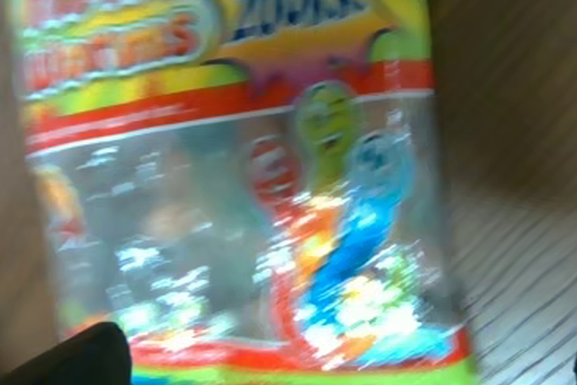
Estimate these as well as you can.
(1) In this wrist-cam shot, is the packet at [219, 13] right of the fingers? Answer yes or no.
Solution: no
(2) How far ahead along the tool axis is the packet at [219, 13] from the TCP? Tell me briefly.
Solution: About 7.0 cm.
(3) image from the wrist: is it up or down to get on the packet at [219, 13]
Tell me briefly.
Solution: Should be up.
